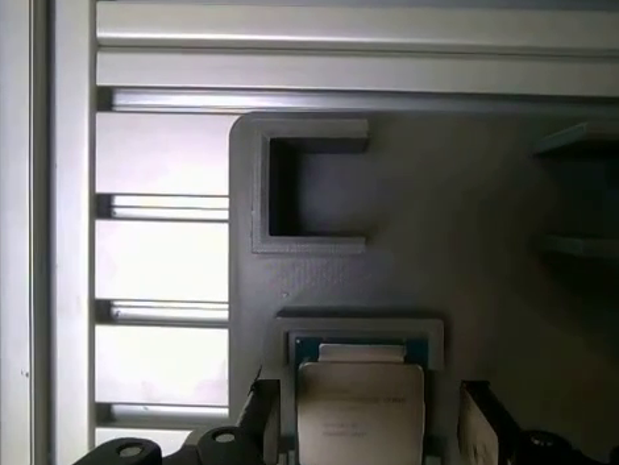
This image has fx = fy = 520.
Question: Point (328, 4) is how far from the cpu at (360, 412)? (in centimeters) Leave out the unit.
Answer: 14.4

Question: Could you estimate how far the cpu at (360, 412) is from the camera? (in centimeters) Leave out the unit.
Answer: 17.2

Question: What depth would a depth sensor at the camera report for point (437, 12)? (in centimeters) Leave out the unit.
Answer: 18.7

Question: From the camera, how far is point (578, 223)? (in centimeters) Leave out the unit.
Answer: 18.0

